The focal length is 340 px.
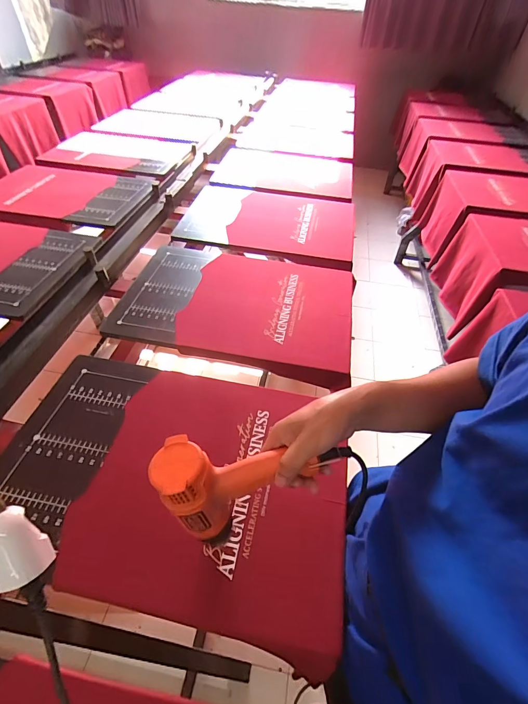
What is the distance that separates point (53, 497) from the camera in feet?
1.836

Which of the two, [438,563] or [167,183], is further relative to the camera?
[167,183]

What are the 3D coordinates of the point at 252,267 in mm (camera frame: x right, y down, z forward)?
(-35, -250, 1016)

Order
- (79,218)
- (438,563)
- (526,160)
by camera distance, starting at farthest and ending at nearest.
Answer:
(526,160), (79,218), (438,563)

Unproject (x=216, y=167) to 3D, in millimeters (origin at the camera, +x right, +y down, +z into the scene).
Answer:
(-239, -927, 1720)

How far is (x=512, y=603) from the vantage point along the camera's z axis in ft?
0.768

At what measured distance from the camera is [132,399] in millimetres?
695

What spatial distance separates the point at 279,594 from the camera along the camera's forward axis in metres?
0.493

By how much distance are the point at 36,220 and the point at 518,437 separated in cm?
153.8

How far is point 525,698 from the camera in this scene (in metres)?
0.201

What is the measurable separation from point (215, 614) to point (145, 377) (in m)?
0.452

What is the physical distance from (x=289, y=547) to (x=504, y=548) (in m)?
0.350

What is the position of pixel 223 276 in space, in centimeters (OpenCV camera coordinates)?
(-12.1, -22.3, 101.8)

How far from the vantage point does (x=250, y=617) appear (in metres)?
0.471

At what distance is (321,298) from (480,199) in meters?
1.204

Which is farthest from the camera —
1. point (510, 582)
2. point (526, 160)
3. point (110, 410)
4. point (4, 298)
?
point (526, 160)

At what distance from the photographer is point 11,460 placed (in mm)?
601

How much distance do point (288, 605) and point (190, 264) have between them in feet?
2.923

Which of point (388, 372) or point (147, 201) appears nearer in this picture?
point (147, 201)

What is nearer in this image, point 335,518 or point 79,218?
point 335,518

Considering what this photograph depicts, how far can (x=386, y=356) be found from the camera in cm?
209.6

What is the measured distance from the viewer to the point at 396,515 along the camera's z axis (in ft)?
1.229

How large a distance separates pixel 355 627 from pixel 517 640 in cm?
29.4
